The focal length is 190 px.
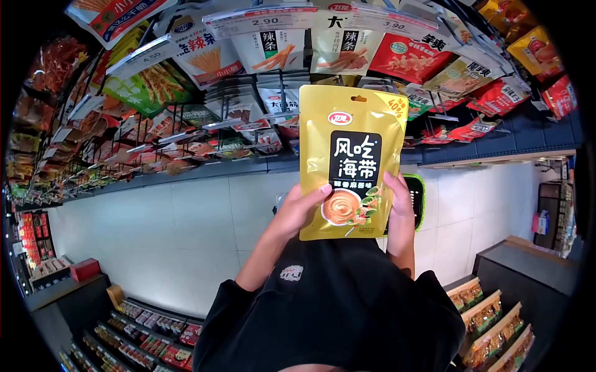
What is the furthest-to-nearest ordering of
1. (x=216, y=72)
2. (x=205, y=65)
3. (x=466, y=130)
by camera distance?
1. (x=466, y=130)
2. (x=216, y=72)
3. (x=205, y=65)

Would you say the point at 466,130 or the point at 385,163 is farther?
the point at 466,130

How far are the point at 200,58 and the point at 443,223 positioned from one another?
2.046m

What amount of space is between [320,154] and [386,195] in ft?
0.459

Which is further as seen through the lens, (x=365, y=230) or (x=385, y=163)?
(x=365, y=230)

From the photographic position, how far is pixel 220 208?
1.347m

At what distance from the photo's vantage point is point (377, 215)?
32.6 cm

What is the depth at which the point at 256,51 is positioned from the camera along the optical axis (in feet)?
0.910

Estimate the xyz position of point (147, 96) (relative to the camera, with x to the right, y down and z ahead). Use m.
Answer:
(-0.340, -0.216, 0.303)

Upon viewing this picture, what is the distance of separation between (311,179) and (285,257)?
166 millimetres

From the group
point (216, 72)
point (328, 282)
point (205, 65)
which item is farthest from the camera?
point (216, 72)

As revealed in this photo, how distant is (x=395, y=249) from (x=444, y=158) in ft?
3.595

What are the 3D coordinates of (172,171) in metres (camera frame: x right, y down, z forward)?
(-0.826, -0.127, 1.090)

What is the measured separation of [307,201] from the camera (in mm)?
289

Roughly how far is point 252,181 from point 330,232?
3.348 ft

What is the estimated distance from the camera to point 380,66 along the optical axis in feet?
1.193

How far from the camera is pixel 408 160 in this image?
1.407 metres

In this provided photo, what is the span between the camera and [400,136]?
26.6 centimetres

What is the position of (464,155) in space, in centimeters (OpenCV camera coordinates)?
(102.0, -21.3, 80.7)

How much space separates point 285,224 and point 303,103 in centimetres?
18.5

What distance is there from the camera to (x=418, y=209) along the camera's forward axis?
1036 mm

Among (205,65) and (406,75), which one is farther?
(406,75)

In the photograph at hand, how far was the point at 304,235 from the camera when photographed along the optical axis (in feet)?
1.120
